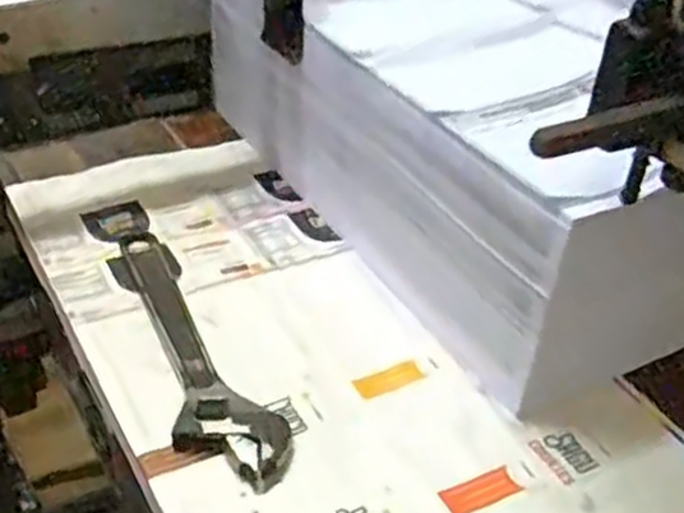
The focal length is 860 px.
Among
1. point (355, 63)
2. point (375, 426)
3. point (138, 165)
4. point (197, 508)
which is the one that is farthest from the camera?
point (138, 165)

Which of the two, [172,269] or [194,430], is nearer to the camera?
[194,430]

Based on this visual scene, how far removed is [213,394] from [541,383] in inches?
7.67

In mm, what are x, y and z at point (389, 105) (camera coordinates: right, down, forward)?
(29, -93, 537)

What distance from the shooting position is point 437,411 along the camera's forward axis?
50.6cm

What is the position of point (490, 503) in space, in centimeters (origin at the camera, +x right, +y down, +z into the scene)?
(7.9, 13.2, 45.9)

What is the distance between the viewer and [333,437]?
488 mm

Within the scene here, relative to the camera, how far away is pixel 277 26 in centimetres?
63.8

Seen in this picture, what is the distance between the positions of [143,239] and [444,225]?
229mm

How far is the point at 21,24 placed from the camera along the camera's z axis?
0.674 m

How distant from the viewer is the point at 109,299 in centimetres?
57.3

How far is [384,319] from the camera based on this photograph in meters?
0.568

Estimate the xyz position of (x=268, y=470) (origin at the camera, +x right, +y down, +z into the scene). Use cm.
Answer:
(-4.0, 11.6, 46.3)

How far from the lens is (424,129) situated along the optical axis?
1.700 feet

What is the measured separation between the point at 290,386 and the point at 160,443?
8.5 cm

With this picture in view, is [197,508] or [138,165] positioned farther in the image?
[138,165]

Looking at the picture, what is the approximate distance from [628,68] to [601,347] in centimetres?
20.2

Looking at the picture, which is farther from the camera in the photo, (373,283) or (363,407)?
(373,283)

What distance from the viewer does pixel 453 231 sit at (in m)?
0.519

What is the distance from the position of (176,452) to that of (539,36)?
0.361 m

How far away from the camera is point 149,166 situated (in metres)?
0.698

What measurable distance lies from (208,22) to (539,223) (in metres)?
0.404

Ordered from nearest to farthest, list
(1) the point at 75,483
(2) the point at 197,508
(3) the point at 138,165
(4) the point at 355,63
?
1. (2) the point at 197,508
2. (4) the point at 355,63
3. (3) the point at 138,165
4. (1) the point at 75,483
